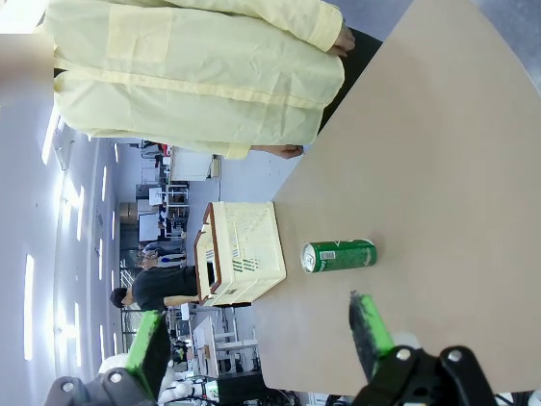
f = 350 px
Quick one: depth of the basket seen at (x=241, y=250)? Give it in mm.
980 mm
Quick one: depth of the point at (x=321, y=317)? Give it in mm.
801 mm
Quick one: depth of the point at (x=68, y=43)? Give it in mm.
572 mm
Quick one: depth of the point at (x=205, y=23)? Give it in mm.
609 mm
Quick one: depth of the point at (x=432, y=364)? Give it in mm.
101 mm
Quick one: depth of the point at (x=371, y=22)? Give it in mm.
1818 mm
